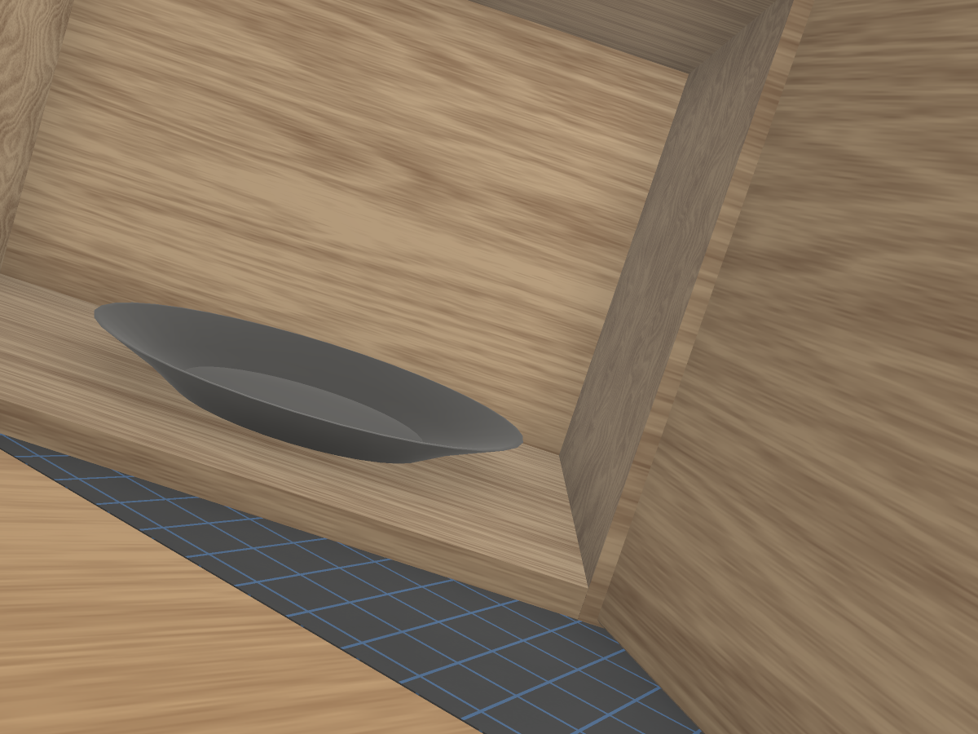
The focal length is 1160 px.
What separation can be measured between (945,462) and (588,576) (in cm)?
18.1

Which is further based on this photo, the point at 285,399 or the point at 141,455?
the point at 285,399

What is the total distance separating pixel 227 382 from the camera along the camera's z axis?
1.898 feet

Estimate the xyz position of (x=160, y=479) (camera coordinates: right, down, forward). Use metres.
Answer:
(-0.125, 0.043, 0.442)

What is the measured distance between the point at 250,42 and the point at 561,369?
0.869 feet

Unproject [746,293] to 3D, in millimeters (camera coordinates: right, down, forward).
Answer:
(91, -26, 407)

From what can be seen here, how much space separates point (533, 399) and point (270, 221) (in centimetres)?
18.9

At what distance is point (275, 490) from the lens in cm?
44.2

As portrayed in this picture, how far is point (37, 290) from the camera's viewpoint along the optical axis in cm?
67.8

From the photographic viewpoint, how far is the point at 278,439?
1.690ft

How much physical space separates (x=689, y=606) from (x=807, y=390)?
8.5 centimetres

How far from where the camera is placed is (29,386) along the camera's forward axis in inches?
18.44

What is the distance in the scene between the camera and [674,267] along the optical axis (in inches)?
19.32

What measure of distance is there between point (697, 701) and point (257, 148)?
1.440 feet

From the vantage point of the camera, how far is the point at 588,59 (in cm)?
67.3

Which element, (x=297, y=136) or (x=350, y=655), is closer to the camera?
(x=350, y=655)

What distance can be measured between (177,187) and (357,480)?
11.04 inches

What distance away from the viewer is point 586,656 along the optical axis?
1.338 ft

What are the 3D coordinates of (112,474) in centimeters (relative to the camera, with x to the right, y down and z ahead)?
(-14.2, 4.0, 43.6)

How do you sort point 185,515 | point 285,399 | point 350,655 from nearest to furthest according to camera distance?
point 350,655 < point 185,515 < point 285,399

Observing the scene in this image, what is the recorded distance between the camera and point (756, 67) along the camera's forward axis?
0.448 m

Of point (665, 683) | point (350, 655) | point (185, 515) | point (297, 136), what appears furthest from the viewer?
point (297, 136)

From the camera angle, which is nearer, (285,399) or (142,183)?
(285,399)
